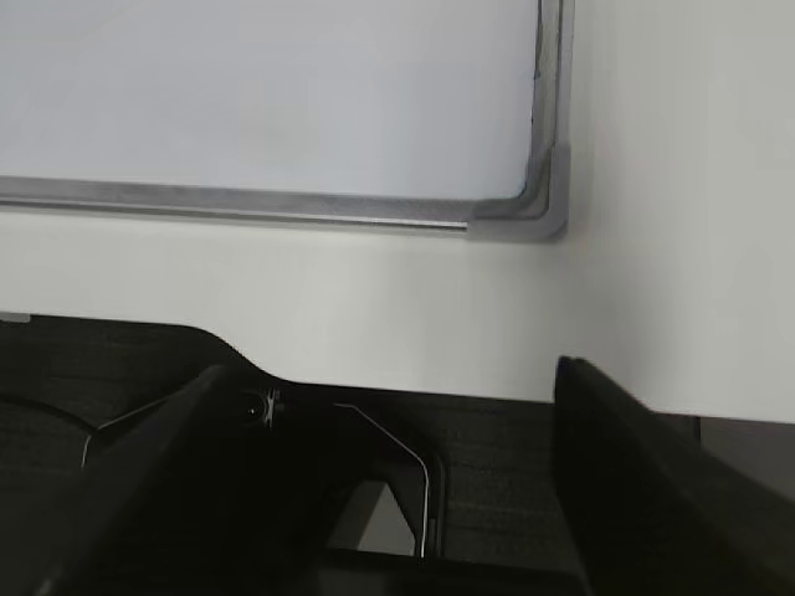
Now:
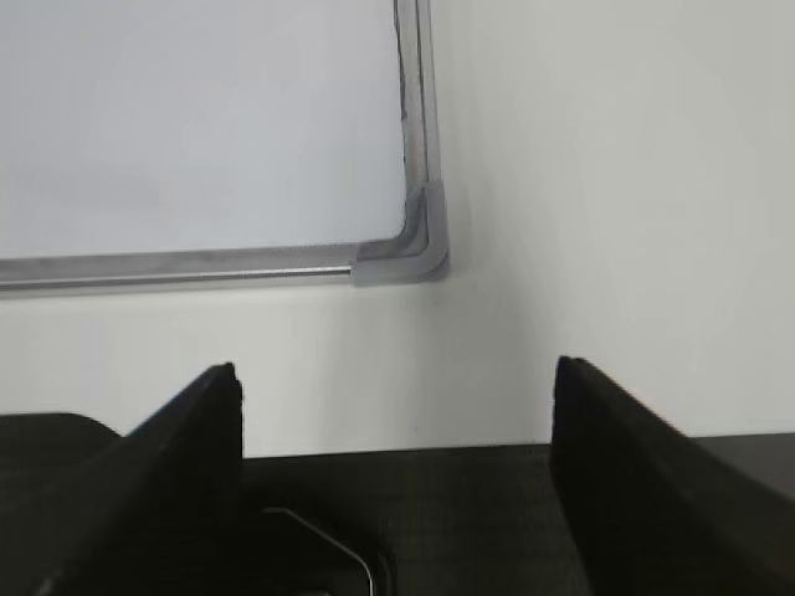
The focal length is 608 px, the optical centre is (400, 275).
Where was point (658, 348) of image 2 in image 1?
[770, 337]
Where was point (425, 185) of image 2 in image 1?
[551, 149]
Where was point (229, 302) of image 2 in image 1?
[345, 244]
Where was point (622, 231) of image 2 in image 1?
[753, 212]
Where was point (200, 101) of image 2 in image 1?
[331, 38]
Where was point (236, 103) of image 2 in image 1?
[366, 43]
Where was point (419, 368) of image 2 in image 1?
[522, 328]
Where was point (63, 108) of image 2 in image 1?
[199, 36]
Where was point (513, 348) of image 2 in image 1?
[619, 320]
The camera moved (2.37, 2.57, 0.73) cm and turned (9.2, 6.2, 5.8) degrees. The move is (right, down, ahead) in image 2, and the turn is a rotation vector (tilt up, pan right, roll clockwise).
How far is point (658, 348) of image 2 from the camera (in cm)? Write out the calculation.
Same point in image 1: (770, 337)
Lens distortion: small
Without the rotation = (770, 337) rotated by (-9.2, -6.2, -5.8) degrees = (702, 398)
Disparity in y = 398 − 348 = 50 px
Pixels from centre = 398 − 275 = 123 px
Depth = (focal length × move down − pixels from centre × move ahead) ÷ disparity = (608 × 2.57 − 123 × 0.73) ÷ 50 = (1562.56 − 89.79) ÷ 50 = 1472.77 ÷ 50 = 29.5 cm
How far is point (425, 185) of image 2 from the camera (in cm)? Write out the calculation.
Same point in image 1: (551, 149)
Lens distortion: small
Without the rotation = (551, 149) rotated by (-9.2, -6.2, -5.8) degrees = (472, 239)
Disparity in y = 239 − 185 = 54 px
Pixels from centre = 239 − 275 = -36 px
Depth = (focal length × move down − pixels from centre × move ahead) ÷ disparity = (608 × 2.57 − (-36) × 0.73) ÷ 54 = (1562.56 − (-26.28)) ÷ 54 = 1588.84 ÷ 54 = 29.4 cm
